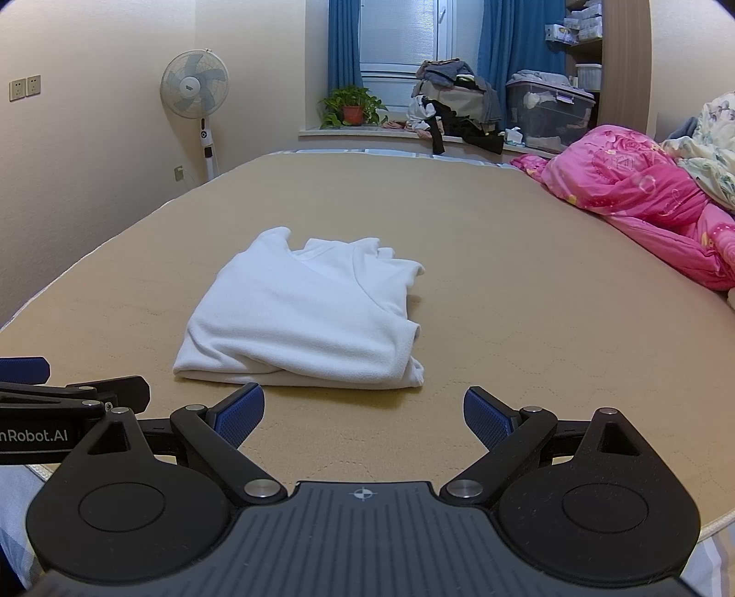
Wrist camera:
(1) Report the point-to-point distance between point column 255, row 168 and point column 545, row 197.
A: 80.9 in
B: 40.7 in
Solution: B
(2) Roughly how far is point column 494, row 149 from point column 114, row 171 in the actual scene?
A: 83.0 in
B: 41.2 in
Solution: A
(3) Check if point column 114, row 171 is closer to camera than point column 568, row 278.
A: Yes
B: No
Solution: B
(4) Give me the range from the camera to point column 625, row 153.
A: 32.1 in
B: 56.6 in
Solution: A
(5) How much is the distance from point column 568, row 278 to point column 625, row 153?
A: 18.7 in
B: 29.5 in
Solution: B
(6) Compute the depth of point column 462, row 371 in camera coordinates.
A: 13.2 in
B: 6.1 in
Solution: A
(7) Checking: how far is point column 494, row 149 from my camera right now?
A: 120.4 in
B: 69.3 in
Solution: B
